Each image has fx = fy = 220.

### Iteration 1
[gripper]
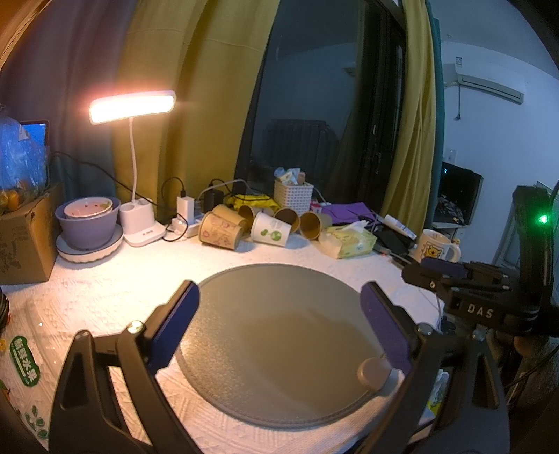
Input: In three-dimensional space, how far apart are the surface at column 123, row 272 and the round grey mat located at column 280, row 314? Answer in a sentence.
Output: The direct distance between the surface at column 123, row 272 and the round grey mat located at column 280, row 314 works out to 288 millimetres.

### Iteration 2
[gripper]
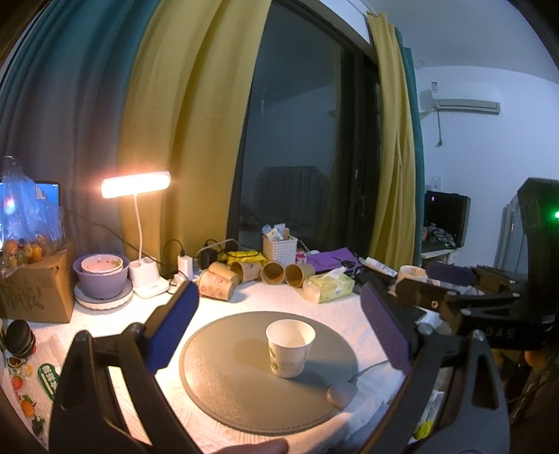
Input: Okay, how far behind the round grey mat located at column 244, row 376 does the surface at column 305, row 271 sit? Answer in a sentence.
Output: Relative to the camera, the surface at column 305, row 271 is deeper than the round grey mat located at column 244, row 376 by 349 millimetres.
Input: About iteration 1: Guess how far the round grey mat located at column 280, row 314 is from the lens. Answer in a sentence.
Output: The depth of the round grey mat located at column 280, row 314 is 301 millimetres.
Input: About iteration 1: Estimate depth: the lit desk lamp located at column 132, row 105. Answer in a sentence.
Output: As far as I can tell, the lit desk lamp located at column 132, row 105 is 246 millimetres from the camera.

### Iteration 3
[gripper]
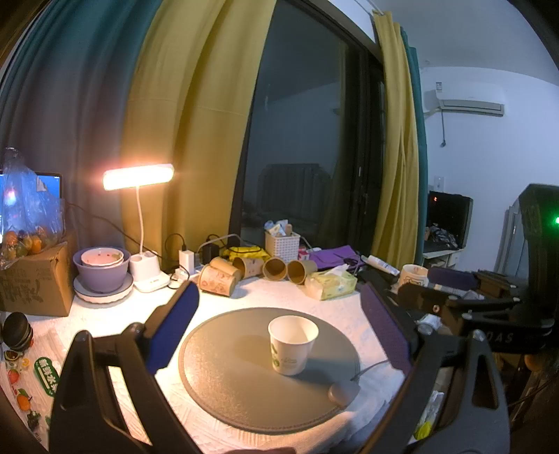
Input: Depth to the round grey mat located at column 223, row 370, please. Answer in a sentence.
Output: The round grey mat located at column 223, row 370 lies at roughly 275 millimetres from the camera.
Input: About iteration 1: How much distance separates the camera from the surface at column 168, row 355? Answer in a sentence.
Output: The camera's distance to the surface at column 168, row 355 comes out to 74 millimetres.
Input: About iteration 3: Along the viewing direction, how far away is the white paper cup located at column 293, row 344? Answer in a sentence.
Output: Relative to the camera, the white paper cup located at column 293, row 344 sits at a depth of 253 millimetres.
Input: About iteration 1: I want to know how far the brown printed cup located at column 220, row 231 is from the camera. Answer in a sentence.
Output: The brown printed cup located at column 220, row 231 is at a depth of 443 millimetres.
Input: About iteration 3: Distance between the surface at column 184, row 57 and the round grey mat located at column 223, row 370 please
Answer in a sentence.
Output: A string stretched from the surface at column 184, row 57 to the round grey mat located at column 223, row 370 would measure 724 millimetres.
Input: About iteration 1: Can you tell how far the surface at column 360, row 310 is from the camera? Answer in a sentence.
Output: The camera's distance to the surface at column 360, row 310 comes out to 325 millimetres.
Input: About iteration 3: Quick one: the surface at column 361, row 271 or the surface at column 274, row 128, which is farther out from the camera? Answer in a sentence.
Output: Depth comparison of the surface at column 274, row 128 and the surface at column 361, row 271: the farther is the surface at column 274, row 128.
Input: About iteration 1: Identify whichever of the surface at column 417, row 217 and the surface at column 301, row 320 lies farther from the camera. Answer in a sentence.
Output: Of the surface at column 417, row 217 and the surface at column 301, row 320, the one with the larger depth is the surface at column 417, row 217.
